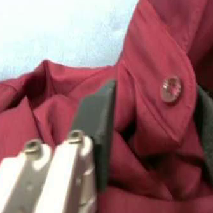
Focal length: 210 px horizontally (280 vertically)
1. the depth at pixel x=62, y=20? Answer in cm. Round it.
41 cm.
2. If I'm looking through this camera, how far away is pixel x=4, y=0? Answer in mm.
384 mm.
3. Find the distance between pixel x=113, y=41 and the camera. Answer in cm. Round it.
45 cm.
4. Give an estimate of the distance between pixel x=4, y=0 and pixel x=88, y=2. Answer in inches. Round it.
6 in.
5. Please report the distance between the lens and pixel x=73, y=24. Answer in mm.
419 mm.
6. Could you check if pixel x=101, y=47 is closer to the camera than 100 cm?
Yes.
